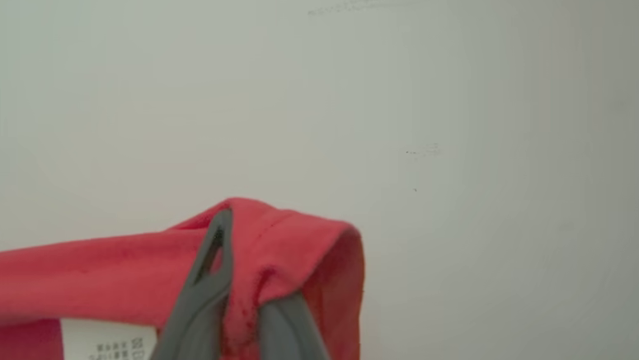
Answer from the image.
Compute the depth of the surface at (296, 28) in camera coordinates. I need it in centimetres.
31.8 cm
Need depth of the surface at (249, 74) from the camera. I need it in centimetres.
32.1 cm
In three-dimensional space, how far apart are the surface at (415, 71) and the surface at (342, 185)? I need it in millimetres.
101 mm
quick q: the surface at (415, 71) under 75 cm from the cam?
yes
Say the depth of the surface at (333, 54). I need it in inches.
12.5 in
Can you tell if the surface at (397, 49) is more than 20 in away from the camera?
no
